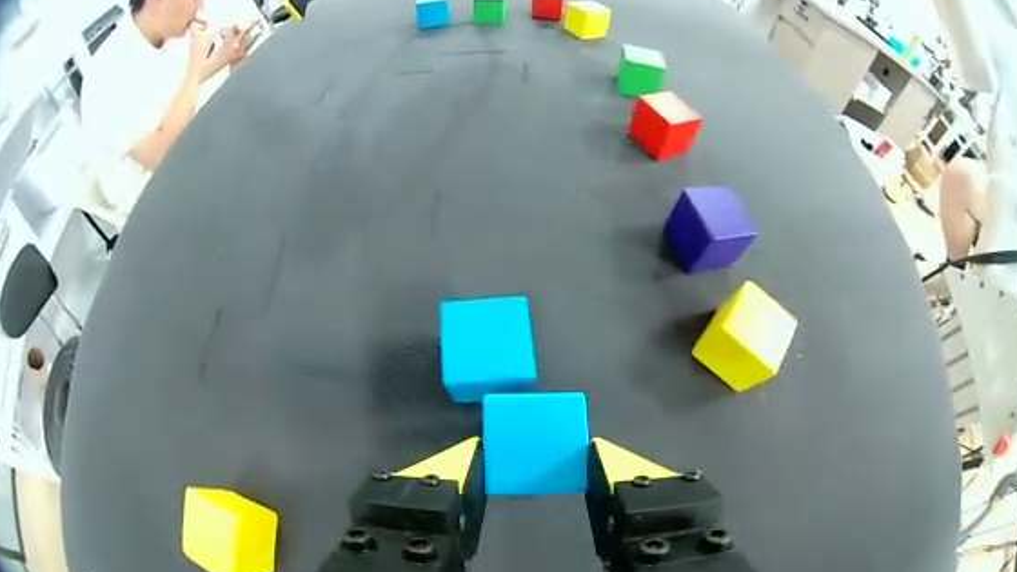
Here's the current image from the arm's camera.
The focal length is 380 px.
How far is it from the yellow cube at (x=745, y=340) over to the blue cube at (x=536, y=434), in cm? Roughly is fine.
about 9 centimeters
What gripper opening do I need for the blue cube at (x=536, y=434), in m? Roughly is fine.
about 0.03 meters
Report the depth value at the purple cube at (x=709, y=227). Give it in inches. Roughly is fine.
about 6 inches
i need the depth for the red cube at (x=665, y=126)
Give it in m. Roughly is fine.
about 0.20 meters
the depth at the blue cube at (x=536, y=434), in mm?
about 104 millimeters
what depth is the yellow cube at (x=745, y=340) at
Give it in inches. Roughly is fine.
about 5 inches
